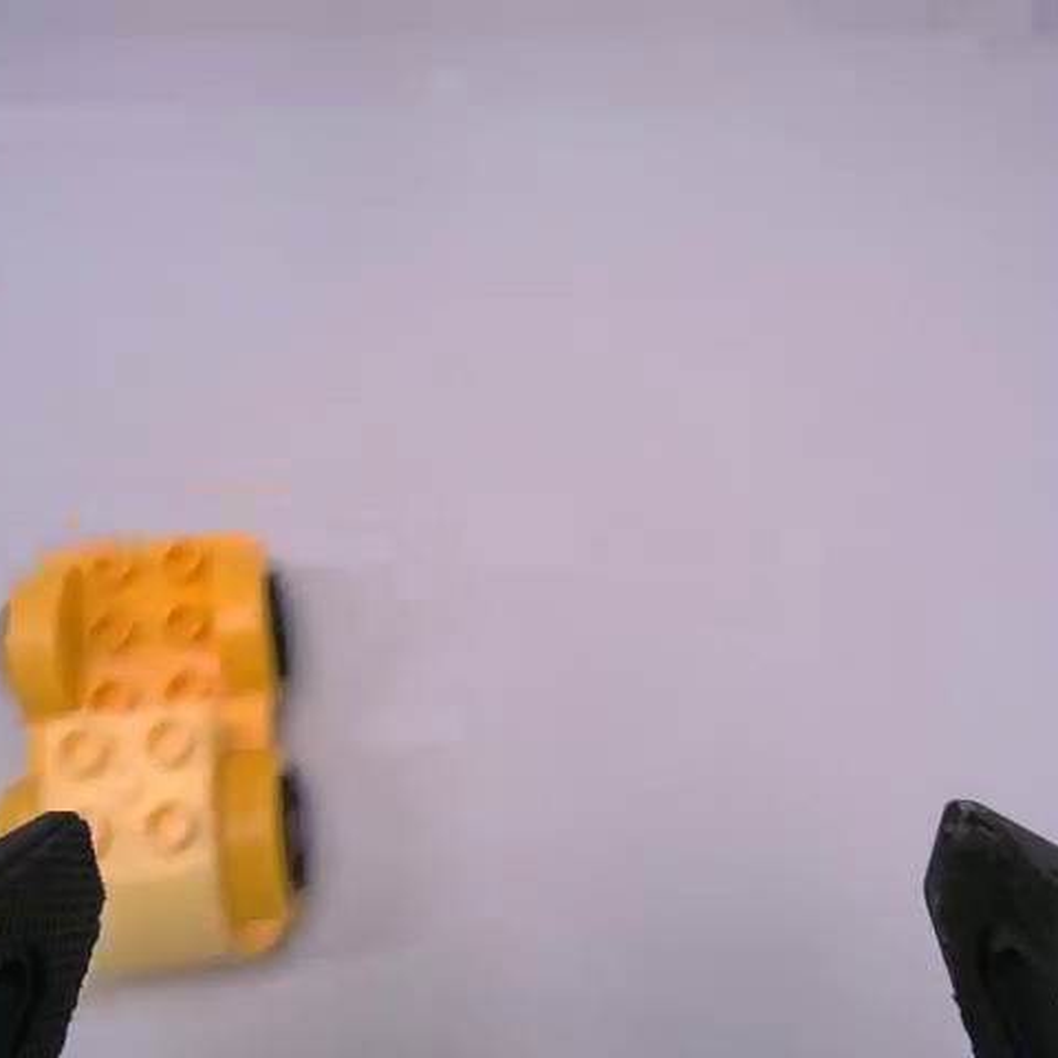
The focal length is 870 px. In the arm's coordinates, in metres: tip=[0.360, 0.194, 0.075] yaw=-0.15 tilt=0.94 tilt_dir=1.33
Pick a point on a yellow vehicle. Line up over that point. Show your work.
Yellow vehicle: pixel (137, 649)
Spot straight below the gripper: (451, 922)
Gap right in the image: about -0.072 m
Gap up in the image: about 0.053 m
Image right, in the arm's axes = (cos(yaw), sin(yaw)) = (cos(-0.15), sin(-0.15)) = (0.989, -0.149)
Image up, in the arm's axes = (-sin(yaw), cos(yaw)) = (0.149, 0.989)
Move = gap right * image right + gap up * image up = -0.072 * (0.989, -0.149) + 0.053 * (0.149, 0.989) = (-0.063, 0.063) m
Target = tip + move = (0.360, 0.194) + (-0.063, 0.063) = (0.297, 0.257) m
Distance to move = sqrt((-0.063)^2 + 0.063^2) = 0.089 m
Already lined up (within 0.02 m)? 0.089 >= 0.02, so no
